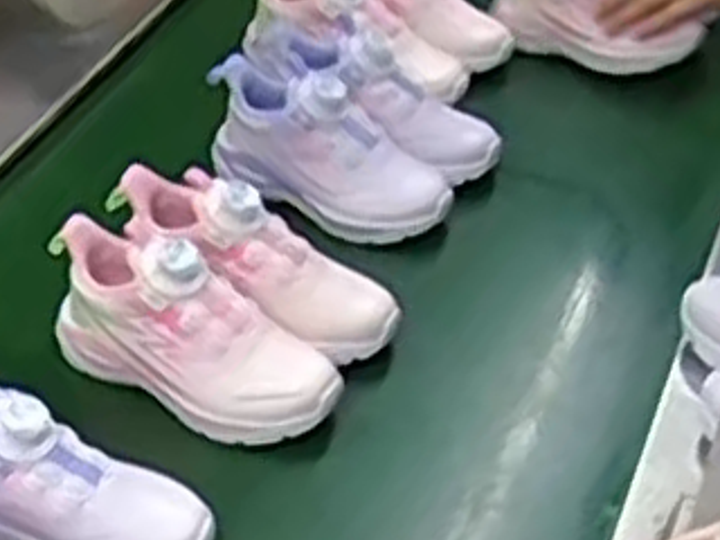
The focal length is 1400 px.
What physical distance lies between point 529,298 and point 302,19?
0.36 m

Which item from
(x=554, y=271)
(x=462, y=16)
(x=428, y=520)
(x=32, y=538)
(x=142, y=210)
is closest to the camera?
(x=32, y=538)

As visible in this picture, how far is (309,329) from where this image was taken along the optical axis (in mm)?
1030

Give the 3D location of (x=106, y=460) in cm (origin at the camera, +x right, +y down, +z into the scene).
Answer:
(-15.7, 11.8, 85.9)

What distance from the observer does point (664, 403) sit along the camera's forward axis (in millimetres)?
1031

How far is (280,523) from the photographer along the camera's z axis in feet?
3.02

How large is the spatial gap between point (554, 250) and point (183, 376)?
368 millimetres

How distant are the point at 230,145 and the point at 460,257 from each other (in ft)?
0.72

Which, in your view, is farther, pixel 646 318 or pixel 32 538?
pixel 646 318

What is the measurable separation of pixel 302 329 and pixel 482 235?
22.1 cm

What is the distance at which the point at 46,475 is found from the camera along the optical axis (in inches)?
32.67

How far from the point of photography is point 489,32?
4.436 feet

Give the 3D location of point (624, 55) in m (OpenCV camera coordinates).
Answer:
(0.255, -0.207, 1.371)

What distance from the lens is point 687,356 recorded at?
103.0cm

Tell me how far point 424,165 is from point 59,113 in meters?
0.37

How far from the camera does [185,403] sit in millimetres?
975

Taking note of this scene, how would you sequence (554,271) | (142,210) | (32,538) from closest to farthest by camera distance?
(32,538) → (142,210) → (554,271)

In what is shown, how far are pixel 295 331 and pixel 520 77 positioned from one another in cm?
48.4

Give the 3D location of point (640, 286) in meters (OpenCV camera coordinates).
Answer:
(0.237, 0.015, 1.194)

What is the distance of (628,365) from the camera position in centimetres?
108.1

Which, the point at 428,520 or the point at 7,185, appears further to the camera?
the point at 7,185

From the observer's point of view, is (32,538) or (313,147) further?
(313,147)

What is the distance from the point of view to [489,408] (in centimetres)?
101.9
